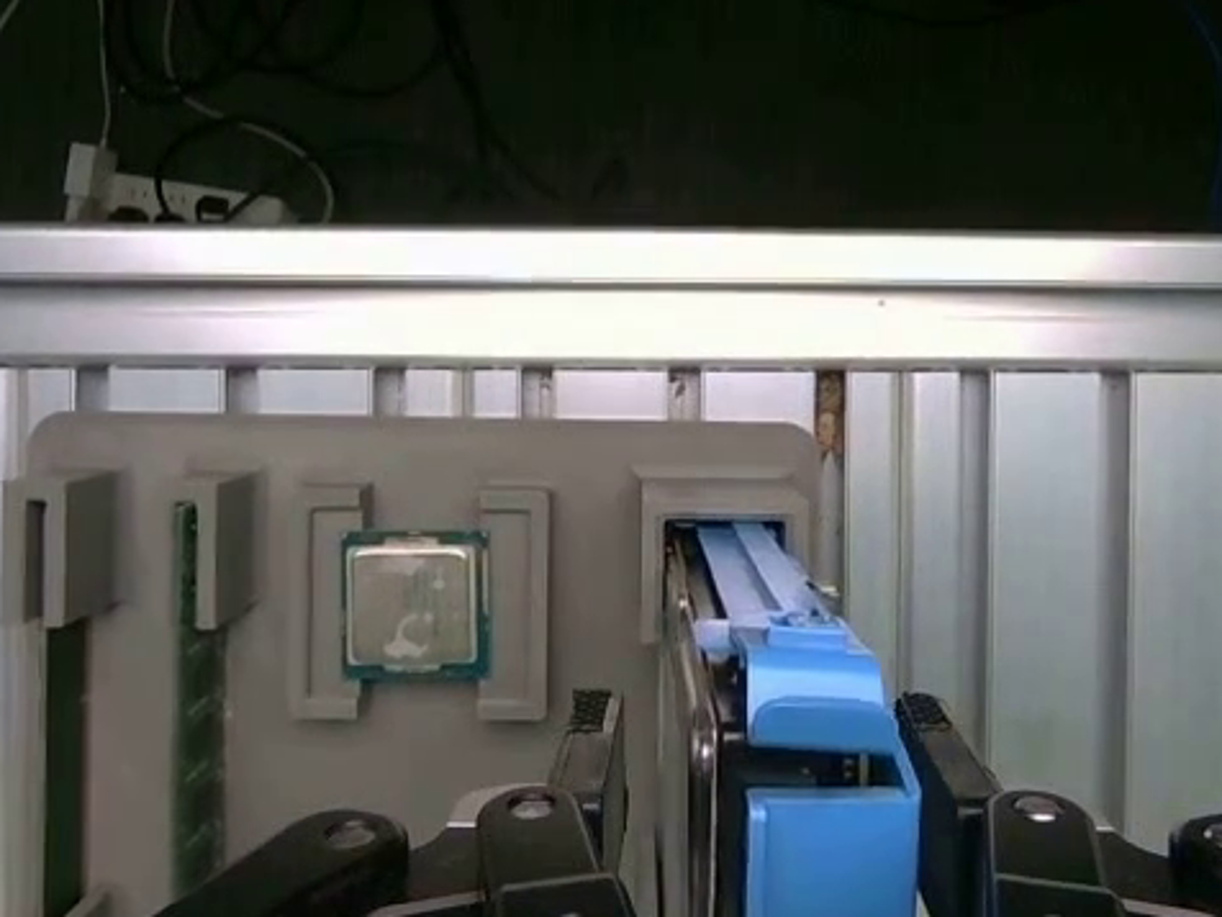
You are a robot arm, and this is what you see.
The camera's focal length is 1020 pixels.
Which is further into the scene, the disk or the grey parts tray?
A) the grey parts tray
B) the disk
A)
How wide does the processor measure?
A) 2.2 centimeters
B) 5.8 centimeters
C) 3.6 centimeters
C)
the depth at the processor?
A) 25.2 centimeters
B) 12.9 centimeters
A)
